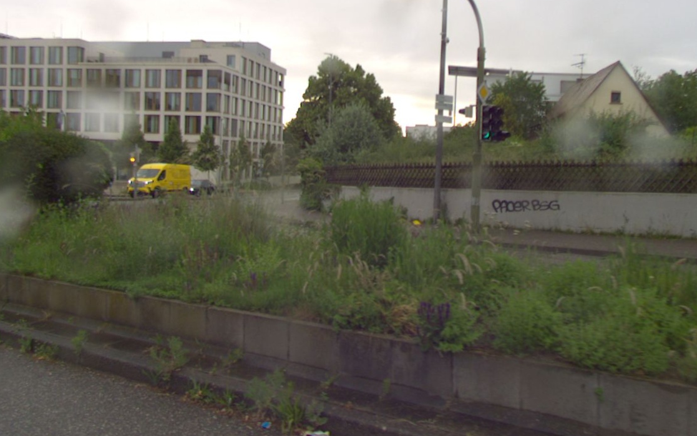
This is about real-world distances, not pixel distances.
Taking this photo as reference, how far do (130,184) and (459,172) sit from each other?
12.0m

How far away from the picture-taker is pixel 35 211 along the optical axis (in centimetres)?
881

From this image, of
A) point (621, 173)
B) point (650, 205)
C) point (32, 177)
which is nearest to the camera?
point (32, 177)

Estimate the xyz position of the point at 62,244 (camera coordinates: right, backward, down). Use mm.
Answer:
(-3166, -6939, 280)

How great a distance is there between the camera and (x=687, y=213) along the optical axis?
1336 centimetres

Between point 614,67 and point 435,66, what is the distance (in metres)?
36.1

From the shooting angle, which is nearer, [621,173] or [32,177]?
[32,177]

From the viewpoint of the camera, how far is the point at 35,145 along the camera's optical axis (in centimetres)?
964

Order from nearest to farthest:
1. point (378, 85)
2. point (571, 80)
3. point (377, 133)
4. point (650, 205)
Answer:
point (650, 205), point (377, 133), point (378, 85), point (571, 80)

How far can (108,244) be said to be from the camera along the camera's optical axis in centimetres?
651

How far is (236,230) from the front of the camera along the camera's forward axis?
6.85 metres

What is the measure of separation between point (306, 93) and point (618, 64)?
24.5 meters

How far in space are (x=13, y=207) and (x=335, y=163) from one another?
1706cm

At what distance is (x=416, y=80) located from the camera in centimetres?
1742

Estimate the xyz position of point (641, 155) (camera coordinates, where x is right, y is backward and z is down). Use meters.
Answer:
(7.72, -16.37, -1.60)

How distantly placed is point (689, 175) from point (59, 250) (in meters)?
12.8

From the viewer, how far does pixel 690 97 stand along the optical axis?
65.3 meters

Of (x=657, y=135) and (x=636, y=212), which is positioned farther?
(x=657, y=135)

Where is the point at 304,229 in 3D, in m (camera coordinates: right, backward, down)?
(-0.52, -7.42, 0.13)

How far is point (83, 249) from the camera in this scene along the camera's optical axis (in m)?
6.50

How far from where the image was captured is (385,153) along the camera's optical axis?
23.7 meters

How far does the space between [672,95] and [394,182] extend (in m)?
58.1

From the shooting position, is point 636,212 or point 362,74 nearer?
point 636,212
